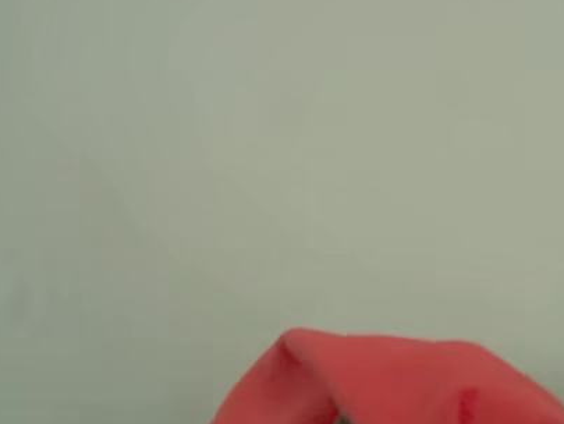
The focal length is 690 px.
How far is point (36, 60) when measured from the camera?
1.277 feet

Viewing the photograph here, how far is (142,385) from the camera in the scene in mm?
473

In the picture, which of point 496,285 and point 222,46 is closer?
point 222,46

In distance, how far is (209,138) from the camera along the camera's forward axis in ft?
1.348

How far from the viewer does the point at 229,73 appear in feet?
1.305

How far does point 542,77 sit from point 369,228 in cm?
13.9

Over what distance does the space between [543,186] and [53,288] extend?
31.2 centimetres

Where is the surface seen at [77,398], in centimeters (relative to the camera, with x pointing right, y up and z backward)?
(-13.3, -12.3, -47.2)

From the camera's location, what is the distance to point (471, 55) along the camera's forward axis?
15.87 inches

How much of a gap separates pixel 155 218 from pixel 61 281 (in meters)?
0.068

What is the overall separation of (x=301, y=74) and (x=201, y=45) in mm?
53

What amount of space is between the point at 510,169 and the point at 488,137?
2.8 centimetres

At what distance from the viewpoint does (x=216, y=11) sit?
38.6 cm

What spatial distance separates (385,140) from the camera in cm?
42.0

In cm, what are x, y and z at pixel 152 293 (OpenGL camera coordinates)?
(-7.8, -5.1, -44.7)

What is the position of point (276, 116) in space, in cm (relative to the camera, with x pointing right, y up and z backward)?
(-0.1, 5.2, -40.9)

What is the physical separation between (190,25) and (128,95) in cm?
4.9

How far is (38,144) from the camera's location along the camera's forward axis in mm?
405

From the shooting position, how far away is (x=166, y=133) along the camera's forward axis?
0.408 metres
